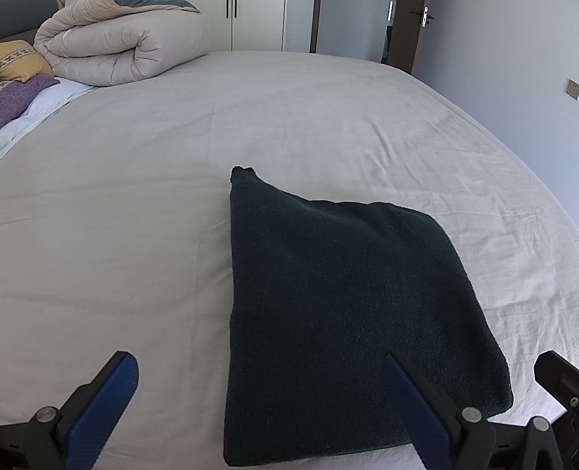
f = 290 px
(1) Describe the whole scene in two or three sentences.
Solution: A dark green piece of fabric lies spread out on a bed covered with a pale sheet. Rolled-up bedding and colourful cushions sit at the far left, with white cupboard doors and a dark door in the background. Blue and black gripper fingers show at the bottom of the view.
(2) Which of these is closer to the viewer: the dark green knitted garment located at (x=343, y=299) or the bed located at (x=124, y=204)?
Solution: the dark green knitted garment
(3) Tell me the distance from the camera to pixel (x=148, y=454). In cm, please. Roughly is fine.
Solution: 15 cm
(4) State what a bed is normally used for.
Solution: It is used for sleeping or resting on.
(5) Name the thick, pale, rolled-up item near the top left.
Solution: A rolled duvet
(6) Out of the rolled duvet located at (x=124, y=45) and pixel (x=46, y=384), which one is the farther away?
Solution: the rolled duvet located at (x=124, y=45)
